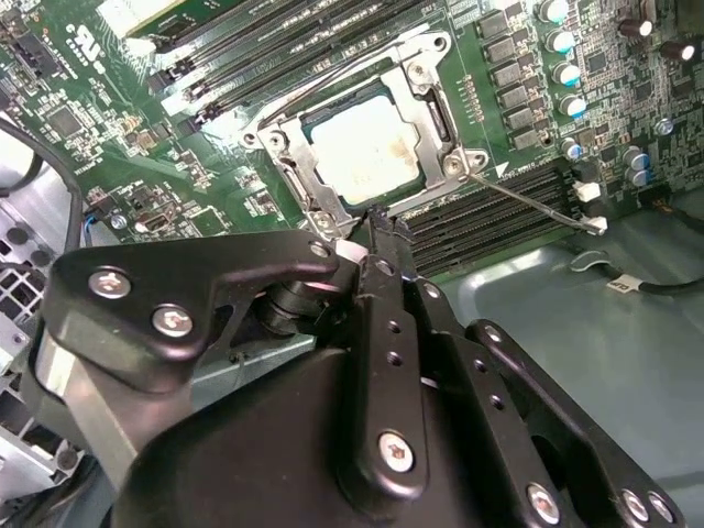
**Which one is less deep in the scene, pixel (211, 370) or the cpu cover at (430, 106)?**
The cpu cover at (430, 106)

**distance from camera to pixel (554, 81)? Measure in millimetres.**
188 millimetres

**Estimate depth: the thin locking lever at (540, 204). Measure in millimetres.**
216 millimetres

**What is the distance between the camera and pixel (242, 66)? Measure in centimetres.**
18.5 centimetres

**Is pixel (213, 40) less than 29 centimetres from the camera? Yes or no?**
Yes

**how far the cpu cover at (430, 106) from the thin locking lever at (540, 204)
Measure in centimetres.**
7.6 centimetres

